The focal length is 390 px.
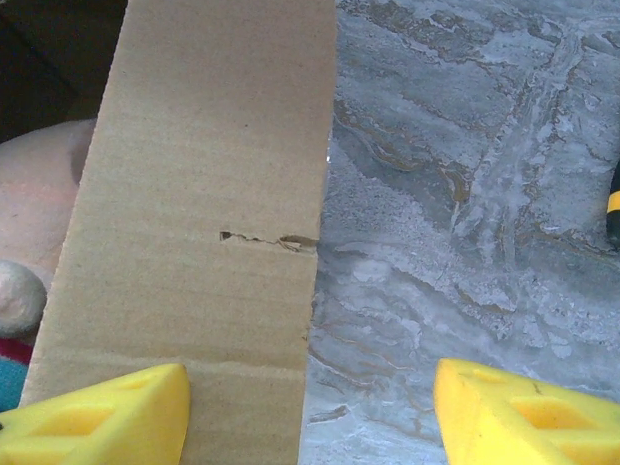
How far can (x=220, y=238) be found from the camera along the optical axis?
95mm

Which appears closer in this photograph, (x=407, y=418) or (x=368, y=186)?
(x=407, y=418)

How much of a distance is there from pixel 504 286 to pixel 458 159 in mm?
92

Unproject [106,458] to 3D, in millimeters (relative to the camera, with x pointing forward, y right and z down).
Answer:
(58, -31, 34)

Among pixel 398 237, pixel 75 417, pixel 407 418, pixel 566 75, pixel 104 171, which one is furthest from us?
pixel 566 75

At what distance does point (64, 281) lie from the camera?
8.8 centimetres

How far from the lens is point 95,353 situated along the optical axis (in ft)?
0.280

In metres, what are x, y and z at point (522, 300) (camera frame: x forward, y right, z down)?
(0.249, 0.136, 0.044)

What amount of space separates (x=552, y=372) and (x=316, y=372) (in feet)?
0.474

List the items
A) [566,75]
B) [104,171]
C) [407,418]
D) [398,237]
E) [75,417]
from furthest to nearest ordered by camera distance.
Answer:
[566,75] → [398,237] → [407,418] → [104,171] → [75,417]

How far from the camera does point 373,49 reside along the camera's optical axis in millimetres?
301

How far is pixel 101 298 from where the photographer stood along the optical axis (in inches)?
3.48

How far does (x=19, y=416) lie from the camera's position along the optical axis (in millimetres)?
67

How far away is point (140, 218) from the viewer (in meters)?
0.094

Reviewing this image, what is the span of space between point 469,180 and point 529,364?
0.124m

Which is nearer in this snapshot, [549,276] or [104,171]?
[104,171]

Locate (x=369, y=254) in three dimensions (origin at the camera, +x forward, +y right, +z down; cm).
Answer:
(26.0, 3.9, 1.5)

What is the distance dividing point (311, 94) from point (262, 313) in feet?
0.202

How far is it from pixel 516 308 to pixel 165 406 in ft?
0.765

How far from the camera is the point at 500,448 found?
0.209 feet

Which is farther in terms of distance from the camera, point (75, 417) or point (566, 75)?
point (566, 75)

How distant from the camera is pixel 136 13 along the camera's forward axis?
0.351ft

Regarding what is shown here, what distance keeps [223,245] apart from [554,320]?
237 mm
